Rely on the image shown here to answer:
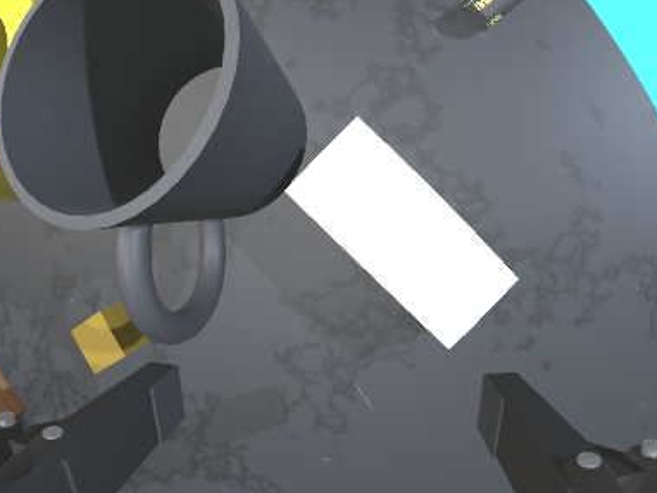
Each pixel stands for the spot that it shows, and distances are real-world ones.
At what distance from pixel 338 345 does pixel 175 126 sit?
0.120m

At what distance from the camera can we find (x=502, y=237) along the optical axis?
0.165 metres

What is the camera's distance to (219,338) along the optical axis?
0.591 feet

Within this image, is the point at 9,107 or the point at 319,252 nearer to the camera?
the point at 9,107

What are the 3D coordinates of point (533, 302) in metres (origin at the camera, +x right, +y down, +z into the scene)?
(0.091, 0.025, 0.166)

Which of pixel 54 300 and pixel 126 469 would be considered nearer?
pixel 126 469

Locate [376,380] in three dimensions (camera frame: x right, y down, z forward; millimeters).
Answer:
(21, 59, 175)

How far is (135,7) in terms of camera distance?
0.330ft

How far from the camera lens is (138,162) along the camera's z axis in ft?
0.493

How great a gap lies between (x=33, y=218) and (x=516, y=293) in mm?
246

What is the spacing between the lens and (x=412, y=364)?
0.569 feet

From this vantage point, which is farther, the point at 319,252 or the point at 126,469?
the point at 319,252

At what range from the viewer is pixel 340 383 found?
177 mm

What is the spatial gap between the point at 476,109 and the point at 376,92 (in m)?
0.044

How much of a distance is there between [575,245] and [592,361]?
0.059m

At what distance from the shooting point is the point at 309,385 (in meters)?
0.178

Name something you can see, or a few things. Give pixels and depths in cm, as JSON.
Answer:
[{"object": "mug", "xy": [138, 106], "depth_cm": 14.7}, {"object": "block", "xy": [402, 233], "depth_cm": 13.9}]

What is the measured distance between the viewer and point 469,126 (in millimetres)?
162
